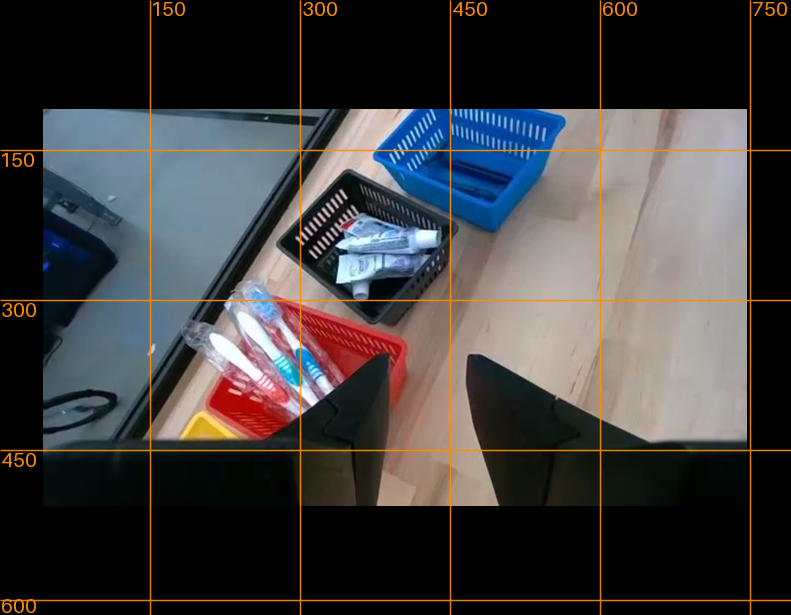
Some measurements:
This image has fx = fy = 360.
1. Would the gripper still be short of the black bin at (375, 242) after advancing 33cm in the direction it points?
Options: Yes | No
No
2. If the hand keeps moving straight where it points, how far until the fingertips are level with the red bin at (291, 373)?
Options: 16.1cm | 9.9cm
16.1cm
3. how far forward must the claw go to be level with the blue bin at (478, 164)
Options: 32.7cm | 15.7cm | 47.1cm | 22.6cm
32.7cm
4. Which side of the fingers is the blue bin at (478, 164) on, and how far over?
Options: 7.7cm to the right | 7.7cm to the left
7.7cm to the right
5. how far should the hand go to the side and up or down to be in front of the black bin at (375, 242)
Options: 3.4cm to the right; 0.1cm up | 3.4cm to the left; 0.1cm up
3.4cm to the left; 0.1cm up
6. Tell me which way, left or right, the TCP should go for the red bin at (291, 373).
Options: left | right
left
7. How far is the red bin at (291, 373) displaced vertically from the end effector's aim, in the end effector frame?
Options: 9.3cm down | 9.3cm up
9.3cm down
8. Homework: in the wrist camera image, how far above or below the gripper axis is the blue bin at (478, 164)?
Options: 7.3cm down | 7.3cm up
7.3cm up
